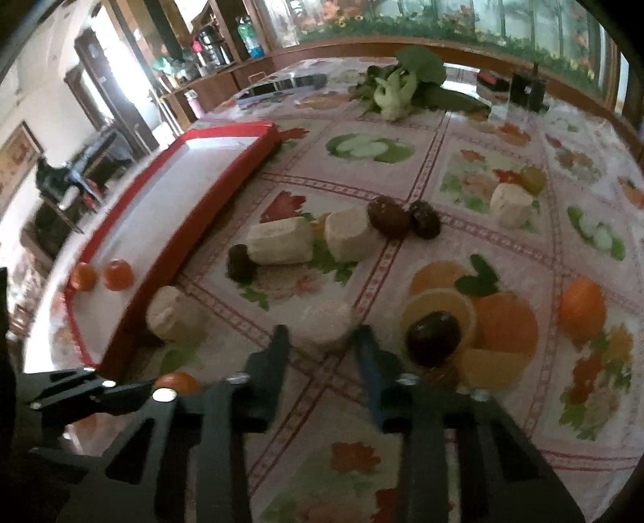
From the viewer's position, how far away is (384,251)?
0.148 metres

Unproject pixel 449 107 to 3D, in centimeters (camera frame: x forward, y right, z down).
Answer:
(22.5, 15.8, -19.7)

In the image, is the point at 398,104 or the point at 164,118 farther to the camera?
the point at 164,118

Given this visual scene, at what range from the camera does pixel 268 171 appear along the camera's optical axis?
0.221 m

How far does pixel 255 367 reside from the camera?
0.085m

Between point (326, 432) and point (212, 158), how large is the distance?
1.000 ft

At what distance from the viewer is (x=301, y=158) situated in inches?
8.65

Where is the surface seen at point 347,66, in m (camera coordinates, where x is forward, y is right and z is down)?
(0.373, 0.055, -0.405)

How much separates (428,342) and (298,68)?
24.19 inches

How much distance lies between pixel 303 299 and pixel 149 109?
4.707 metres

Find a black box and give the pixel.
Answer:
(527, 87)

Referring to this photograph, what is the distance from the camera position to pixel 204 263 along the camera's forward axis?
0.179 meters

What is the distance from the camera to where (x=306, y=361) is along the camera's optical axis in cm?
12.4

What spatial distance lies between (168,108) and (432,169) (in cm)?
221.8

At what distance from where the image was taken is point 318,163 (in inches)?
8.23

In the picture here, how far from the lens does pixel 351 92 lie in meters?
0.294

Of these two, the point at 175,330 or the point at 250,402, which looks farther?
the point at 175,330

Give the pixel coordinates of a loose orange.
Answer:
[584,310]

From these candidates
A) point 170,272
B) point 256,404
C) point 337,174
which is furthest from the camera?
point 337,174
